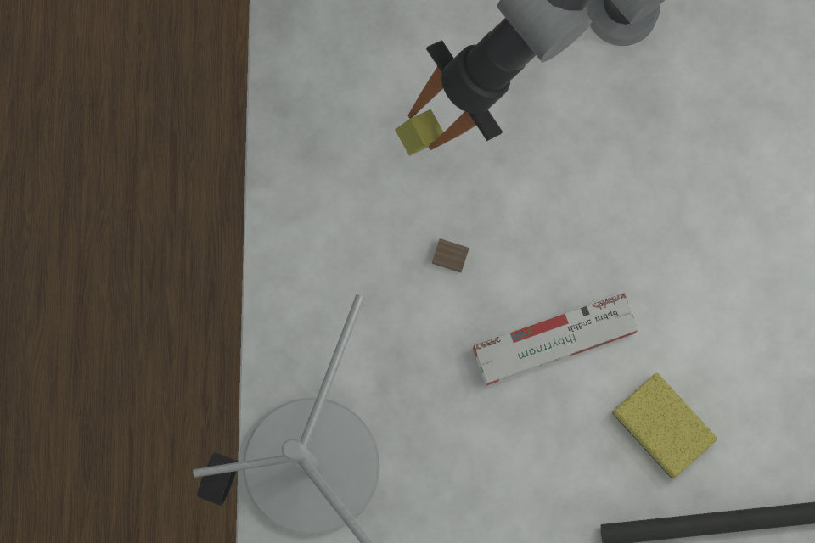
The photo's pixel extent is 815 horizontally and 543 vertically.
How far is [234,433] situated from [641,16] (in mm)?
1220

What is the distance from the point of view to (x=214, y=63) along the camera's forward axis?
3.123 m

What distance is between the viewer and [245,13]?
313.6 cm

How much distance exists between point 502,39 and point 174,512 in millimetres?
1420

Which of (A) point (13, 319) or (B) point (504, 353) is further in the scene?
(A) point (13, 319)

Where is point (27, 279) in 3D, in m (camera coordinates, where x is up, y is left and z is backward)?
(-0.014, 0.643, -3.065)

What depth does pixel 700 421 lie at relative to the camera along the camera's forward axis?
209.7 centimetres

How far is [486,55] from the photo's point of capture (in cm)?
185.0

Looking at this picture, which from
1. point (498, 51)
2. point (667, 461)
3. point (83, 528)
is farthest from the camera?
point (83, 528)

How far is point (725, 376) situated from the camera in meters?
2.136

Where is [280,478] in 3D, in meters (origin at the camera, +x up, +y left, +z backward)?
(-0.241, 0.148, -2.106)

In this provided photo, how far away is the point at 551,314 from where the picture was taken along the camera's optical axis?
7.050 feet

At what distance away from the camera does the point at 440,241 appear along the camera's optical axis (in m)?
2.147

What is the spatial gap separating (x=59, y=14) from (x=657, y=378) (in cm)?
148.1

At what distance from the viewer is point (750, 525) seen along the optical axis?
2.086m

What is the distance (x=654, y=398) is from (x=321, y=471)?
1.302ft

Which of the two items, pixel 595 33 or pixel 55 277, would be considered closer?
pixel 595 33

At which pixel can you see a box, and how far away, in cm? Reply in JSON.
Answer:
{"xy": [555, 338], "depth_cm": 210.9}

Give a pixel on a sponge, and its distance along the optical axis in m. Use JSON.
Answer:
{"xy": [665, 425], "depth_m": 2.096}
